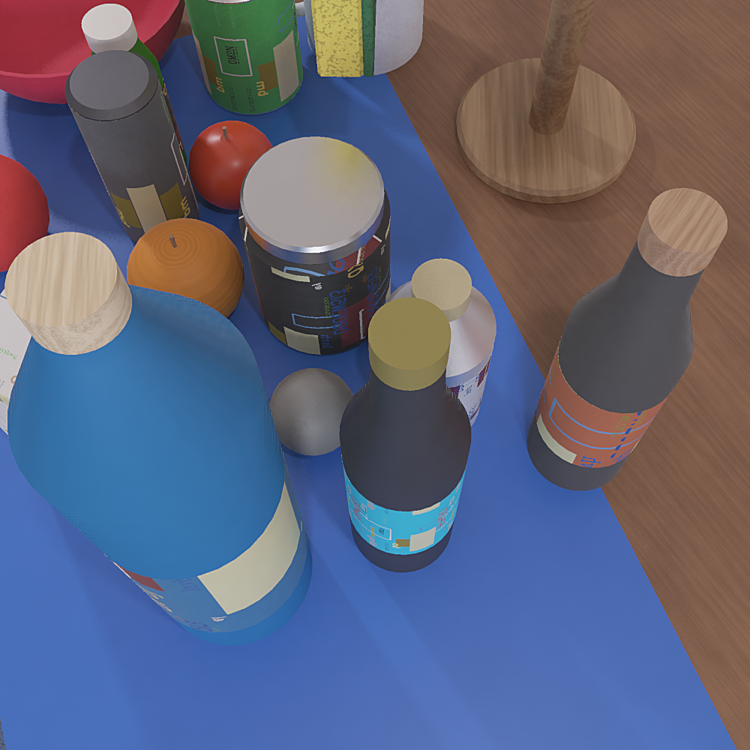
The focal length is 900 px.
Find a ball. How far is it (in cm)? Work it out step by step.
Position in the image: (310, 410)
Edges: (297, 452), (319, 368)
Span in pixels = sqrt((319 - 297)^2 + (452 - 368)^2) = 87 px
Physical span: about 5.0 cm
Depth = focal length * physical span / span in pixels = 900 * 5.0 / 87 = 51.7 cm
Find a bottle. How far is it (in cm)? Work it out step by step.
Position in the image: (155, 441)
Edges: (73, 524), (245, 340)
Span in pixels = sqrt((245 - 73)^2 + (524 - 340)^2) = 252 px
Physical span: about 8.5 cm
Depth = focal length * physical span / span in pixels = 900 * 8.5 / 252 = 30.4 cm
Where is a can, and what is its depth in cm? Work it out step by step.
Position in the image: (131, 139)
Edges: (92, 157), (172, 126)
Span in pixels = sqrt((172 - 92)^2 + (157 - 126)^2) = 86 px
Physical span: about 5.1 cm
Depth = focal length * physical span / span in pixels = 900 * 5.1 / 86 = 53.4 cm
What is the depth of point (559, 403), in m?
0.465
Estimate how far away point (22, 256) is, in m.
0.245
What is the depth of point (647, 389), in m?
0.414
